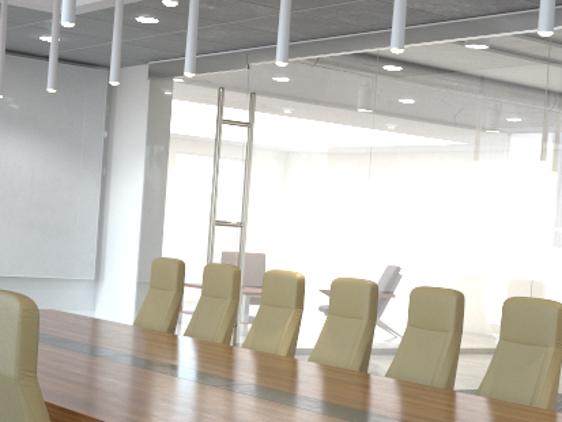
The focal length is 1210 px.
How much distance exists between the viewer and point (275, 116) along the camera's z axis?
11855 millimetres

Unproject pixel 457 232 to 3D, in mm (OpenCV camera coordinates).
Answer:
(1429, 170, 9683)

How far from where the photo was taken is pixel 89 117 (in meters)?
14.3

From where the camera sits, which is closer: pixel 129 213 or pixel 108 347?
pixel 108 347

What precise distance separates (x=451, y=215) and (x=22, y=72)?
20.1 feet

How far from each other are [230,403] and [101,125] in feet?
31.2

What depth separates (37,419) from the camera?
3.84 m

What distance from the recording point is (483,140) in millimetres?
9529

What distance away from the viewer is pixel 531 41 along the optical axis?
9.19 meters

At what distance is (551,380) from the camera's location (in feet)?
21.2

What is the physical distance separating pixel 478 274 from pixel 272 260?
9.16 feet

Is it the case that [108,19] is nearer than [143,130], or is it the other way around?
[108,19]

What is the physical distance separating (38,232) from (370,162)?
4950mm

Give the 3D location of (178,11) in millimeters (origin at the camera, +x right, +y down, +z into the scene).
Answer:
(-867, -1702, 10508)

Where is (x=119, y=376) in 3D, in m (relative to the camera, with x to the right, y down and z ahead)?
(-0.80, 0.82, 6.02)

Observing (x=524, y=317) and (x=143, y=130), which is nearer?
(x=524, y=317)

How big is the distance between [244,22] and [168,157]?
3027 millimetres

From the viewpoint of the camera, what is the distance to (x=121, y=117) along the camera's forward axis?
47.4 ft

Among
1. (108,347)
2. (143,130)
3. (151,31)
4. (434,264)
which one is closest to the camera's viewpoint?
(108,347)

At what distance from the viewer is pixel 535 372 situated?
654 cm

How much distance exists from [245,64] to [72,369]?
21.5ft

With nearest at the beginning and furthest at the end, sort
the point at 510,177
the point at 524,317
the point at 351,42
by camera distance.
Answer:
the point at 524,317, the point at 510,177, the point at 351,42

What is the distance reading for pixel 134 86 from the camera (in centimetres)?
1425
